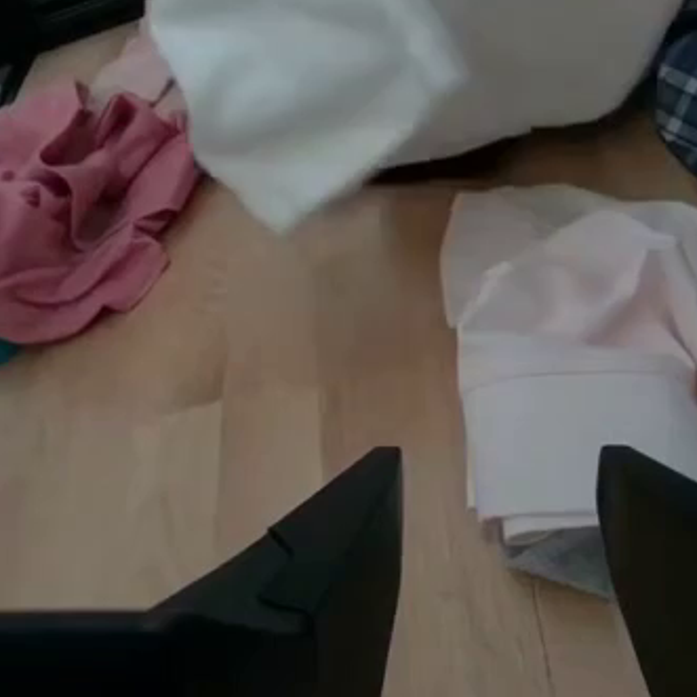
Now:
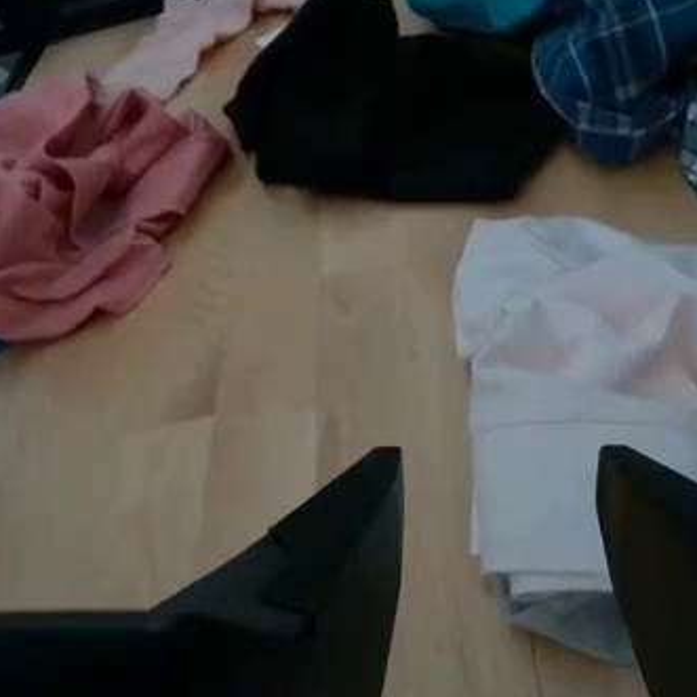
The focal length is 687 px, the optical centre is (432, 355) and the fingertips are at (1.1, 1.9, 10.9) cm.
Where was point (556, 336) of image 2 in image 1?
[534, 298]
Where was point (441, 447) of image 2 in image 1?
[437, 414]
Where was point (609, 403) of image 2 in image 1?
[587, 355]
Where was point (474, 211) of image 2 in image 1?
[457, 186]
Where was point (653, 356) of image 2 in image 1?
[627, 309]
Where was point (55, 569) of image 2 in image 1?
[83, 557]
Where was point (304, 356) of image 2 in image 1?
[303, 338]
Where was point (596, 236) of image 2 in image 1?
[573, 200]
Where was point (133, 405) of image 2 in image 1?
[142, 397]
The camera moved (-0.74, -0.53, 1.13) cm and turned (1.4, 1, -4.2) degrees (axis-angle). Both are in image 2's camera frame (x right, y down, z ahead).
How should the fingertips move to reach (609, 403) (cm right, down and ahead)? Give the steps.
In image 1: (587, 355)
Lens distortion: small
Corrected for the turn = (587, 355) rotated by (-1.4, -1, 4.2) degrees = (574, 383)
Shift in x = 574 - 609 = -35 px
Pixels from centre = 574 - 432 = 142 px
Depth = (focal length · move right - pixels from centre · move ahead) / shift = (687 · (-0.74) - 142 · 1.13) / (-35) = (-508.38 - 160.46) / (-35) = -668.84 / (-35) = 19.1 cm
Right of the camera = (x - centre x) · depth / focal length = (609 - 432) · 19.1 / 687 = 4.9 cm
Down from the camera = (y - centre y) · depth / focal length = (403 - 355) · 19.1 / 687 = 1.3 cm
From the fingertips = (right, down, depth) - fingertips = (4.9, 1.3, 19.1) - (1.1, 1.9, 10.9) = (3.8, -0.6, 8.2) cm
Would the fingertips close on that exact spot? no
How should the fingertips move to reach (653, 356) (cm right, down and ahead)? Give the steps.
In image 1: (627, 309)
Lens distortion: small
Corrected for the turn = (627, 309) rotated by (-1.4, -1, 4.2) degrees = (616, 340)
Shift in x = 616 - 653 = -37 px
Pixels from centre = 616 - 432 = 184 px
Depth = (focal length · move right - pixels from centre · move ahead) / shift = (687 · (-0.74) - 184 · 1.13) / (-37) = (-508.38 - 207.92) / (-37) = -716.3 / (-37) = 19.4 cm
Right of the camera = (x - centre x) · depth / focal length = (653 - 432) · 19.4 / 687 = 6.2 cm
Down from the camera = (y - centre y) · depth / focal length = (356 - 355) · 19.4 / 687 = 0.0 cm
From the fingertips = (right, down, depth) - fingertips = (6.2, 0.0, 19.4) - (1.1, 1.9, 10.9) = (5.1, -1.9, 8.5) cm
Would the fingertips close on that exact spot? no
